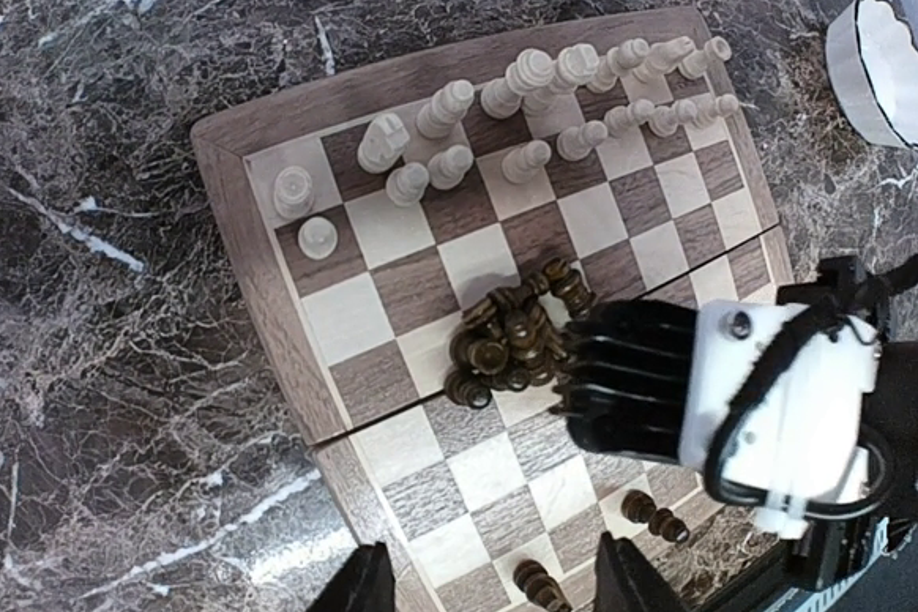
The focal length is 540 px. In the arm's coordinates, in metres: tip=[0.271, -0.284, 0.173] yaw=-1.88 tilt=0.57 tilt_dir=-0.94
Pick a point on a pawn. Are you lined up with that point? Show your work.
Pawn: at (409, 182)
Where the gripper would land: (377, 422)
Gap right in the picture ≈ 0.009 m
Gap up in the picture ≈ 0.095 m
Picture right, in the arm's axes = (cos(yaw), sin(yaw)) = (cos(-1.88), sin(-1.88)) = (-0.304, -0.953)
Picture up, in the arm's axes = (-sin(yaw), cos(yaw)) = (0.953, -0.304)
Move = gap right * picture right + gap up * picture up = 0.009 * (-0.304, -0.953) + 0.095 * (0.953, -0.304) = (0.088, -0.037) m
Target = tip + move = (0.271, -0.284) + (0.088, -0.037) = (0.359, -0.321) m
Length of the move = sqrt(0.088^2 + (-0.037)^2) = 0.095 m
Lined up (within 0.02 m)? 0.095 >= 0.02, so no
